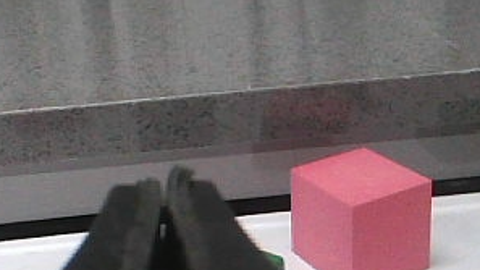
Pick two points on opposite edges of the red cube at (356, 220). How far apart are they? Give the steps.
Actual size: about 8.4 cm
Edges: (291, 220), (430, 220)
Apparent size = 430 - 291 = 139 px
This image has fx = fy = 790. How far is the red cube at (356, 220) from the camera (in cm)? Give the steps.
Distance = focal length * actual size / apparent size = 790 * 8.4 / 139 = 47.7 cm
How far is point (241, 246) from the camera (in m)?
0.10
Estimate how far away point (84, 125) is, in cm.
54.0
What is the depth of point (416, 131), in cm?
55.5
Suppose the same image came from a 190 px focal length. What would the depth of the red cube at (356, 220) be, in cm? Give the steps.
Distance = focal length * actual size / apparent size = 190 * 8.4 / 139 = 11.5 cm
